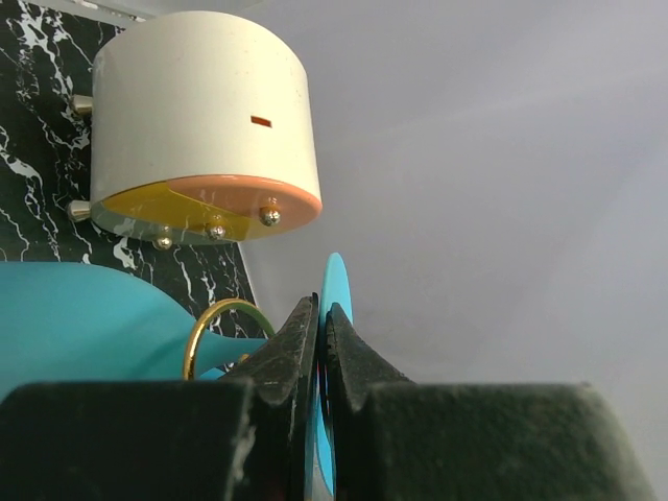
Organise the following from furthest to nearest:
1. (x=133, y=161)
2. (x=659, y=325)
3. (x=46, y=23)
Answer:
(x=659, y=325) → (x=46, y=23) → (x=133, y=161)

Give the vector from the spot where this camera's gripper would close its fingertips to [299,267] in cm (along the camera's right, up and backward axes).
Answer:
(-4.8, -0.8, -60.4)

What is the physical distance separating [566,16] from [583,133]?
147mm

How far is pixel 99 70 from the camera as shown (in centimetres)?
40.7

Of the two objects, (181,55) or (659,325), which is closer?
(181,55)

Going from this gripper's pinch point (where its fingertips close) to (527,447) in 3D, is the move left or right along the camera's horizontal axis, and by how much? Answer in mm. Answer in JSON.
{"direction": "right", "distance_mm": 17}

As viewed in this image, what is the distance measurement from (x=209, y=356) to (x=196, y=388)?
13.5 cm

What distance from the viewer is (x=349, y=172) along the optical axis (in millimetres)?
667

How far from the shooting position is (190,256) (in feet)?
2.00

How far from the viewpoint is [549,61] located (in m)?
0.52

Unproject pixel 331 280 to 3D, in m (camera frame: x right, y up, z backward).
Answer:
(0.002, -0.010, -0.146)

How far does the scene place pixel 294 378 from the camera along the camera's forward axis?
7.5 centimetres

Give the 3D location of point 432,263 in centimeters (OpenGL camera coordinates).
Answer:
(16.9, -1.6, -65.2)

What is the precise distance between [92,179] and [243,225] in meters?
0.16

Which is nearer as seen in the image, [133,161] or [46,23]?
[133,161]

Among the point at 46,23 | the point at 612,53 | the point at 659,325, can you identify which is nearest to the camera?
the point at 46,23

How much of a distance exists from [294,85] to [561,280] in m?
0.46

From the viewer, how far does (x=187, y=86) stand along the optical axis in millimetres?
358

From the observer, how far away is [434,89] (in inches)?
23.08

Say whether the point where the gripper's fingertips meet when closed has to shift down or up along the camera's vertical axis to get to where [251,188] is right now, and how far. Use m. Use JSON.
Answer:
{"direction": "up", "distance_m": 0.077}

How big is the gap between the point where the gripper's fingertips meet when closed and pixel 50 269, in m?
0.11

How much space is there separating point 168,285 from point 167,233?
0.374ft

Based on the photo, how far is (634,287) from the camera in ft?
1.80

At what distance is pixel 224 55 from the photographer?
370 mm

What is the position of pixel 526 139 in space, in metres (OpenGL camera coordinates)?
(0.274, 0.156, -0.555)

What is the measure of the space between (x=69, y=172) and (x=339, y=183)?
0.38m

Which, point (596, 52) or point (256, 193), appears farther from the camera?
point (596, 52)
